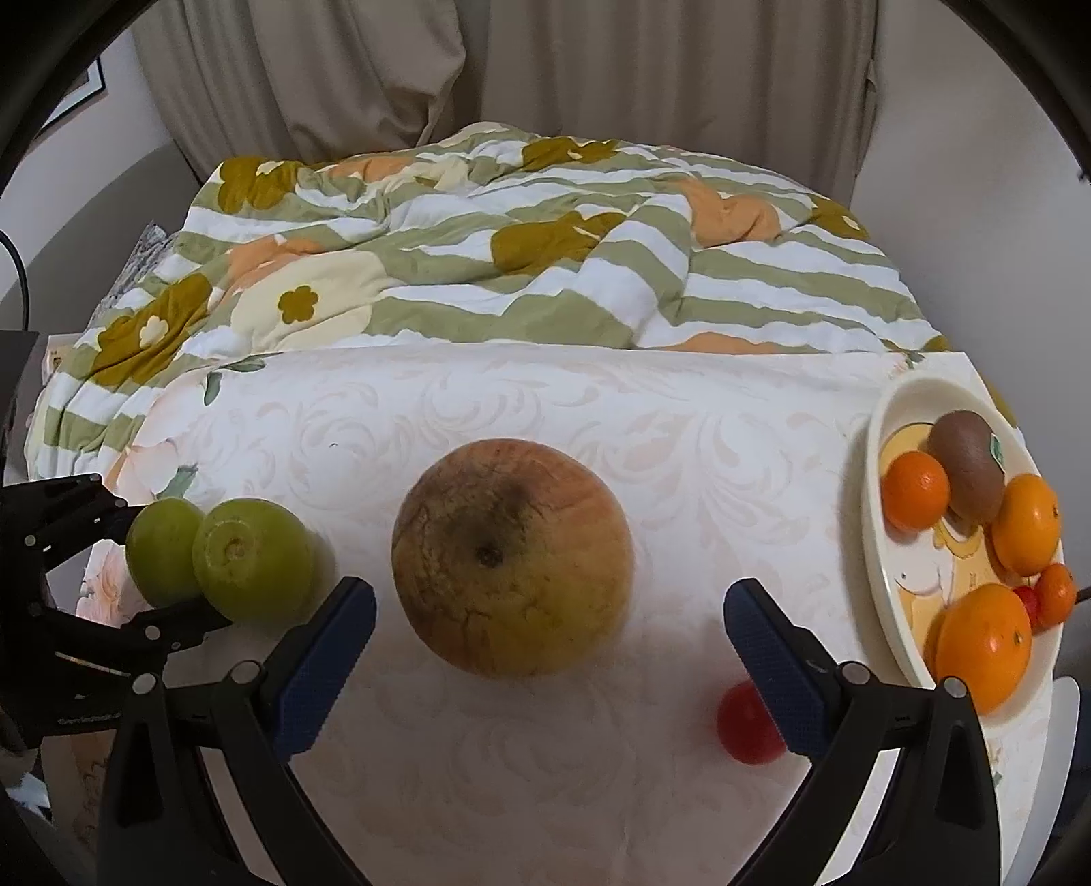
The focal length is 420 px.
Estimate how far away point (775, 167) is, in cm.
89.9
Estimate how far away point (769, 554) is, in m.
0.154
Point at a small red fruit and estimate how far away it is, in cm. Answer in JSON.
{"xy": [747, 724], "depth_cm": 10.4}
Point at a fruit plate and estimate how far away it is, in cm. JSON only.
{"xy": [880, 580], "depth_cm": 11.4}
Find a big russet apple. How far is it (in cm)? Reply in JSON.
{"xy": [512, 566], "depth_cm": 10.0}
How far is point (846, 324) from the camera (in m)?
0.446
